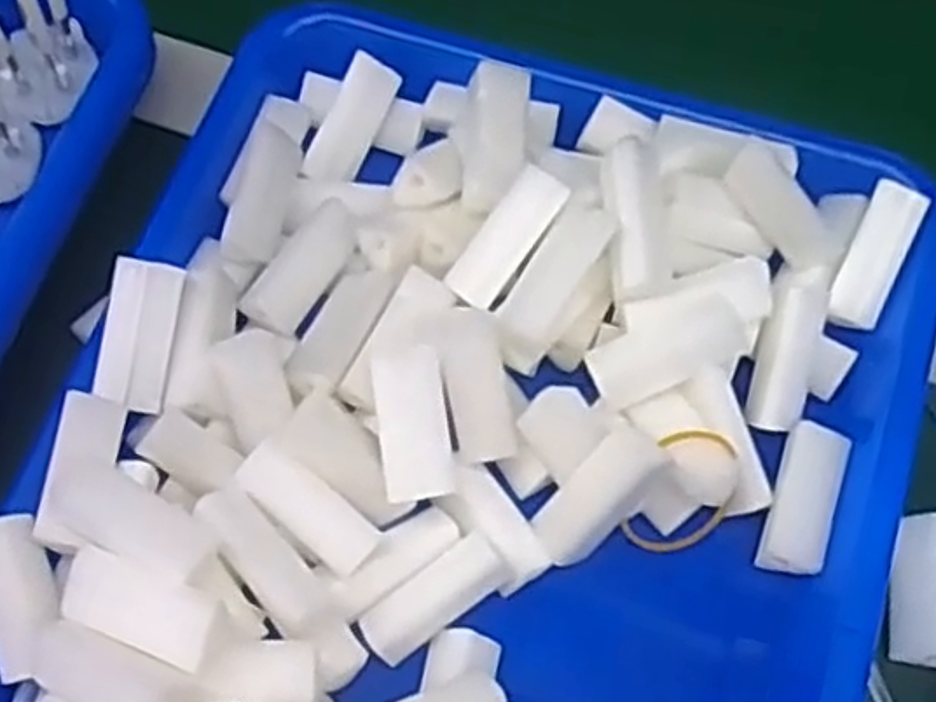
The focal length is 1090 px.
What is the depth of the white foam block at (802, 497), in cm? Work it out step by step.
Edges: (823, 425), (785, 574)
Actual size ≈ 4.7 cm
Apparent size = √((823 - 785)² + (574 - 425)²) = 154 px
Depth = focal length × actual size / apparent size = 1090 × 4.7 / 154 = 33.3 cm
